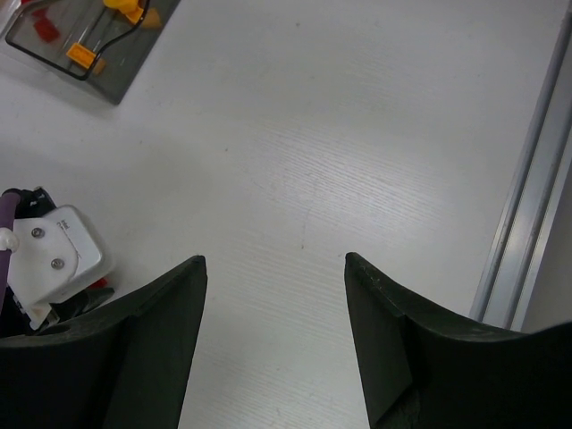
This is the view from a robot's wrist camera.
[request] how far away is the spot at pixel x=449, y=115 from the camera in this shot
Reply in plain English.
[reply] The camera is 36.4 centimetres from the spot at pixel x=449, y=115.
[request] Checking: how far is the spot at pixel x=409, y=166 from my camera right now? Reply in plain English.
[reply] Looks like 35.8 centimetres.
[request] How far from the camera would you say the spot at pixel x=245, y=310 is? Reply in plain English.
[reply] Looks like 34.3 centimetres.
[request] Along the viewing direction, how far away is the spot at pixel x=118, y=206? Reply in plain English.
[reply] 35.1 centimetres or so.
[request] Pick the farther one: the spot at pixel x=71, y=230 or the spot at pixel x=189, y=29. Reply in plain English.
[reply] That would be the spot at pixel x=189, y=29.
